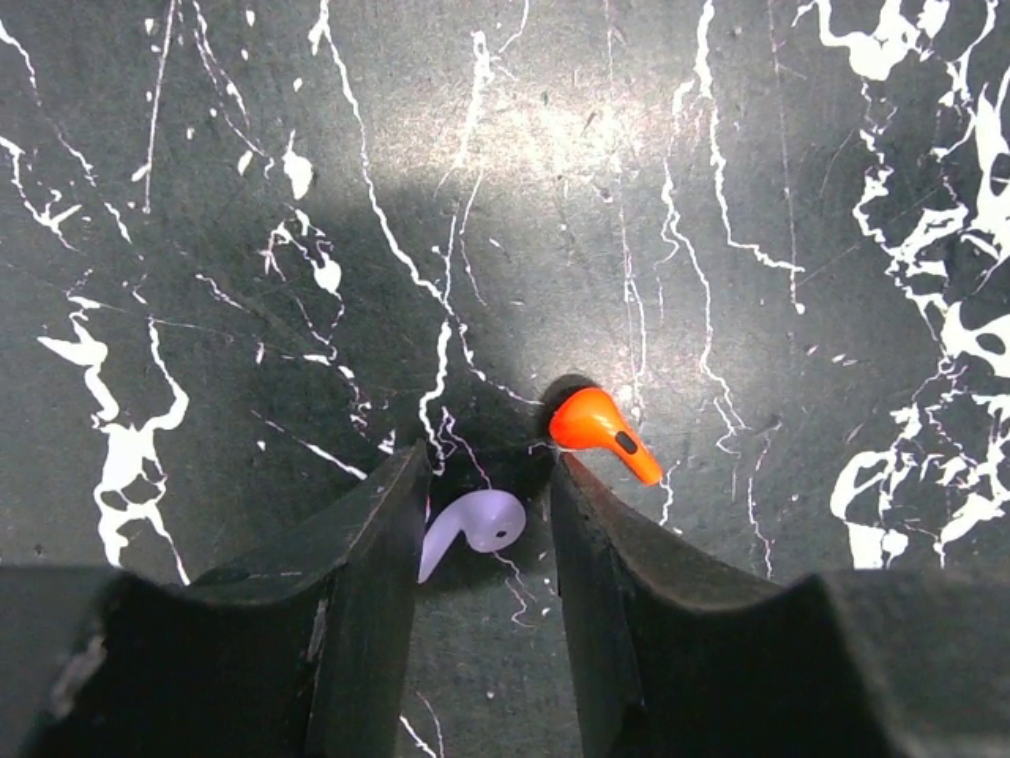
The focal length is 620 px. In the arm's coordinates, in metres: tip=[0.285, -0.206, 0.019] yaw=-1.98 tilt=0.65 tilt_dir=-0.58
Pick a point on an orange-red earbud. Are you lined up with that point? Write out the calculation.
Orange-red earbud: pixel (587, 419)
Spot straight below the gripper: (484, 457)
Gap right in the picture ≈ 0.022 m
Gap up in the picture ≈ 0.013 m
Picture right, in the arm's axes = (cos(yaw), sin(yaw)) = (cos(-1.98), sin(-1.98)) = (-0.398, -0.917)
Picture up, in the arm's axes = (-sin(yaw), cos(yaw)) = (0.917, -0.398)
Move = gap right · picture right + gap up · picture up = 0.022 · (-0.398, -0.917) + 0.013 · (0.917, -0.398) = (0.003, -0.025) m
New position = tip + move = (0.285, -0.206) + (0.003, -0.025) = (0.288, -0.231) m
Length of the move = √(0.003² + (-0.025)²) = 0.025 m
Lined up (within 0.02 m)? 0.025 ≥ 0.02, so no
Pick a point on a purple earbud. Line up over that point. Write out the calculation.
Purple earbud: pixel (490, 517)
Spot straight below the gripper: (484, 457)
Gap right in the picture ≈ 0.001 m
Gap up in the picture ≈ -0.014 m
Picture right, in the arm's axes = (cos(yaw), sin(yaw)) = (cos(-1.98), sin(-1.98)) = (-0.398, -0.917)
Picture up, in the arm's axes = (-sin(yaw), cos(yaw)) = (0.917, -0.398)
Move = gap right · picture right + gap up · picture up = 0.001 · (-0.398, -0.917) + (-0.014) · (0.917, -0.398) = (-0.013, 0.005) m
New position = tip + move = (0.285, -0.206) + (-0.013, 0.005) = (0.272, -0.201) m
Length of the move = √((-0.013)² + 0.005²) = 0.014 m
Lined up to begin with (within 0.02 m)? 0.014 < 0.02, so yes
